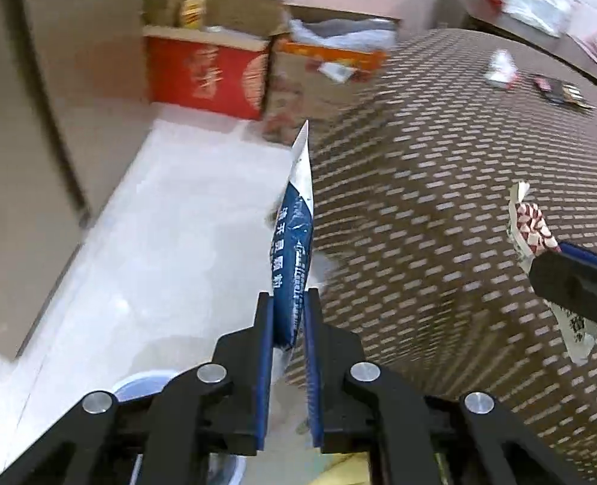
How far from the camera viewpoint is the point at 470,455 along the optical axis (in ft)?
0.194

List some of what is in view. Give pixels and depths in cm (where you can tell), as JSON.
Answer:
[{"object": "round white-rimmed bin", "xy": [142, 388]}, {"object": "red box", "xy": [205, 79], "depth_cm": 115.1}]

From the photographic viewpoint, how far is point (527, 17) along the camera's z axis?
29.81 inches

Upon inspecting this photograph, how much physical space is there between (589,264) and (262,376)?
4.53 inches

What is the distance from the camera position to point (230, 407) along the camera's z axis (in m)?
0.077

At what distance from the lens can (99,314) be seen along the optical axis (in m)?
0.801

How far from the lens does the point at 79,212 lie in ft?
2.772

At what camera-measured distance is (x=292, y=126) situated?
3.790 ft

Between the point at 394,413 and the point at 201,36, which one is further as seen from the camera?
the point at 201,36

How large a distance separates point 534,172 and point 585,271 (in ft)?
0.569

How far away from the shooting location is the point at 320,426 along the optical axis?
73 millimetres

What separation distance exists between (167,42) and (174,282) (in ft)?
2.507

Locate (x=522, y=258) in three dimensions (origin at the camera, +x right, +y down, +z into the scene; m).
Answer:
(0.087, 0.008, 0.125)

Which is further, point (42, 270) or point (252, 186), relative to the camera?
point (252, 186)

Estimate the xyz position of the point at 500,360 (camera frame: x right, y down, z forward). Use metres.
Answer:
(0.106, 0.065, 0.169)

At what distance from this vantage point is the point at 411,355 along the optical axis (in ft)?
0.738

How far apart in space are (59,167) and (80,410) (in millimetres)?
839

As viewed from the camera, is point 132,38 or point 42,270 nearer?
point 42,270
